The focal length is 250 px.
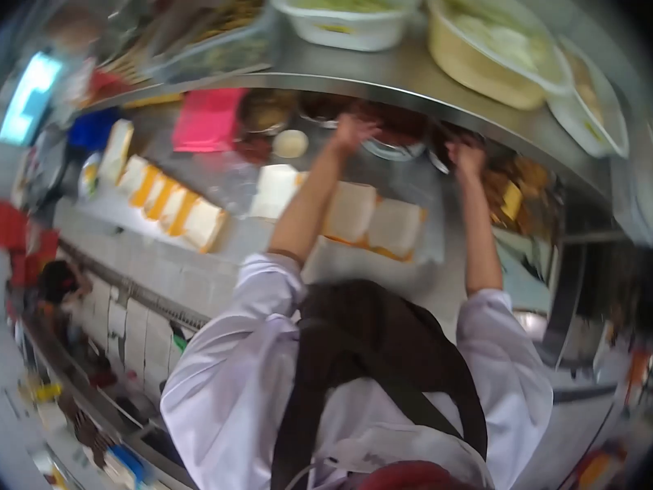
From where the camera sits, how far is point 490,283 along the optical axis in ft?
1.35

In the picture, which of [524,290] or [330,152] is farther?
[524,290]

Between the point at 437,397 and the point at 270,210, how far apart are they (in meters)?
0.62

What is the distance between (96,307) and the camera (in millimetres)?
1756

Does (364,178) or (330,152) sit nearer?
(330,152)

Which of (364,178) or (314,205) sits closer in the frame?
(314,205)

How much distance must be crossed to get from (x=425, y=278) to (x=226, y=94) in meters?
0.91

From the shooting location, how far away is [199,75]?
0.940 ft

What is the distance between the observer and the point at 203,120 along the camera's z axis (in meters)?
0.68

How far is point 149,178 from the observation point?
0.71 m

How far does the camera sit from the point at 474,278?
425mm

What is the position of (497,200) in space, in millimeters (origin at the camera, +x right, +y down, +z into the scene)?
(518, -139, 623)

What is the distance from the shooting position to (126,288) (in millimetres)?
1696

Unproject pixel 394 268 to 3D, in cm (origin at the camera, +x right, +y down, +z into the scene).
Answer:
(36.4, 12.4, 131.0)

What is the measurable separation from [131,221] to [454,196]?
3.673 feet

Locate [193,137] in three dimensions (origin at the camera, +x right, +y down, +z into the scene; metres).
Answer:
(-0.431, -0.357, 0.685)

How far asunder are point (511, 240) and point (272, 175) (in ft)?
2.48

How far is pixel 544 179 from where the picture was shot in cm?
61.0

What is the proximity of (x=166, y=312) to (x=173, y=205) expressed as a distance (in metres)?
1.39

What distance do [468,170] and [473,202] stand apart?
0.217ft

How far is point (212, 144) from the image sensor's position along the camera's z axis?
2.215ft
